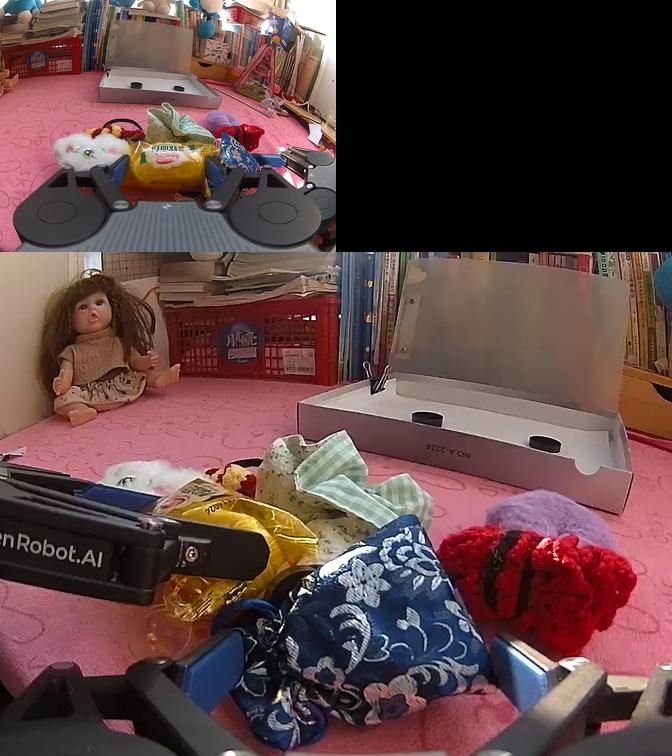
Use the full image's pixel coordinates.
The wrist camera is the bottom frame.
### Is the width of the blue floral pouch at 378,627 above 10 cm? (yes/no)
No.

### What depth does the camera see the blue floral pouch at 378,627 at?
14.0 cm.

